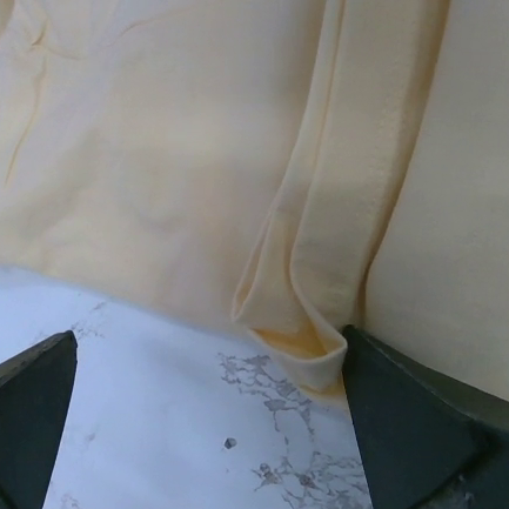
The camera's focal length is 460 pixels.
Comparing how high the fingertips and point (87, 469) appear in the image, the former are higher.
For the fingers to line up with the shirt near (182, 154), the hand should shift 0.4 inches left.
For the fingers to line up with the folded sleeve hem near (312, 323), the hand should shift 1.3 inches right.
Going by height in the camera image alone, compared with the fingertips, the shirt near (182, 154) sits higher.
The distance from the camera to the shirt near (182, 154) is 7.2 inches.
